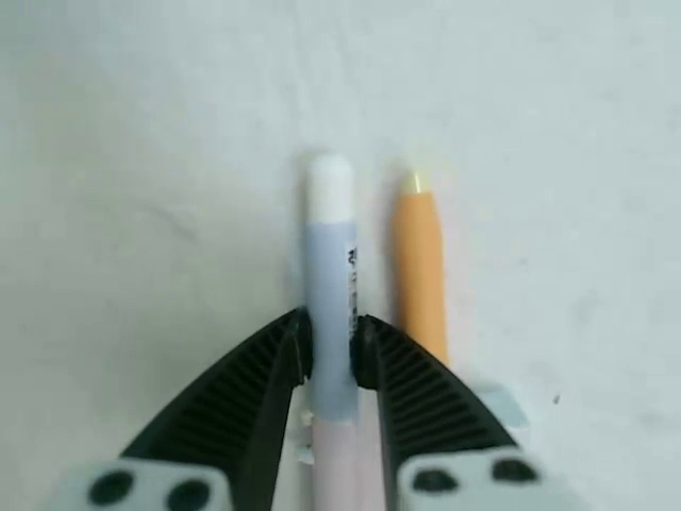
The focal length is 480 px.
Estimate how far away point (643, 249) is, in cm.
13.1
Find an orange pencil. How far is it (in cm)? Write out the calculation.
Position in the image: (421, 277)
Opposite edges: (397, 270), (443, 267)
Size in pixels = sqrt((443 - 397)**2 + (270 - 267)**2) = 46 px
True size ~ 1.2 cm
Depth = focal length * true size / size in pixels = 480 * 1.2 / 46 = 12.5 cm
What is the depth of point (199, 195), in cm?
13.2
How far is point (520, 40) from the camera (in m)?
0.120
